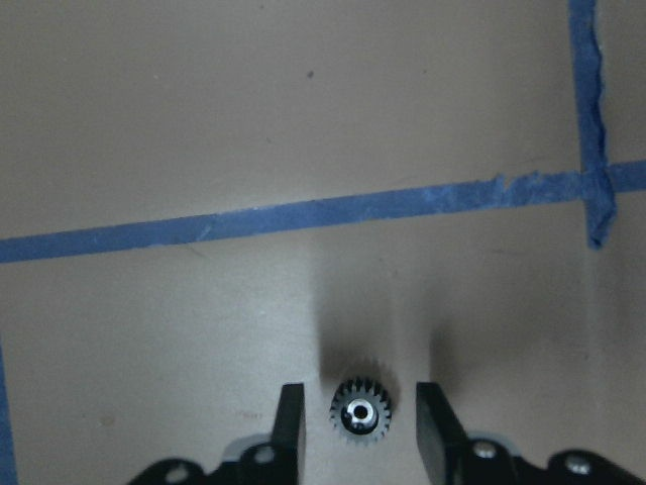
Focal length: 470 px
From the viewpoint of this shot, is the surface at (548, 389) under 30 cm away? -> yes
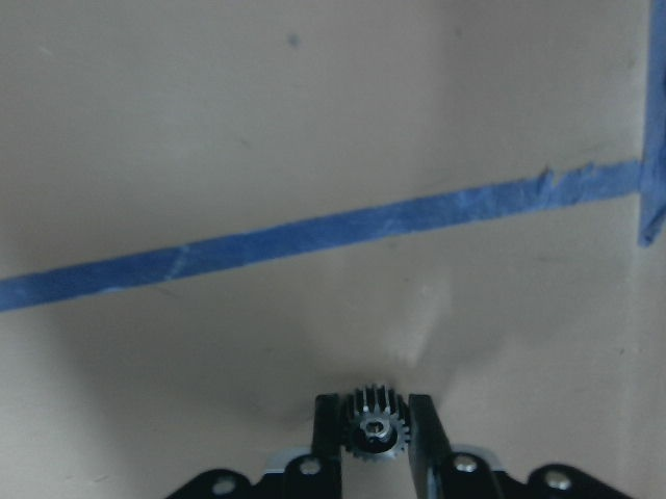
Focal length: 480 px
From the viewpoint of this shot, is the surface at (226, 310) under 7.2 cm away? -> no
